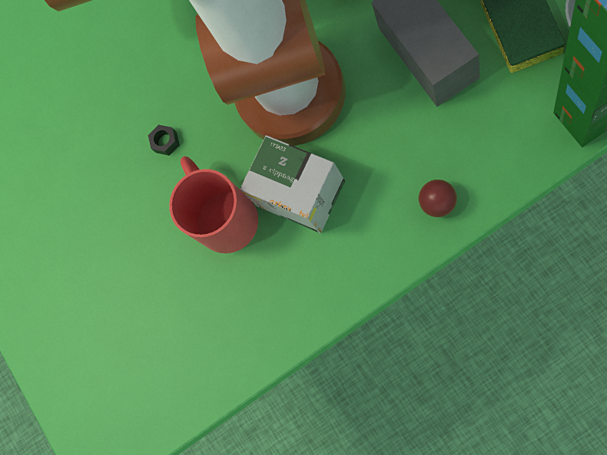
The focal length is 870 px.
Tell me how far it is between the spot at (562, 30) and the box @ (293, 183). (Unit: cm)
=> 36.5 centimetres
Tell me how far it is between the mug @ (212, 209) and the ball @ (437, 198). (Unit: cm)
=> 27.4 centimetres
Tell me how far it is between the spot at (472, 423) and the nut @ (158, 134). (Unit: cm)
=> 99.0 centimetres
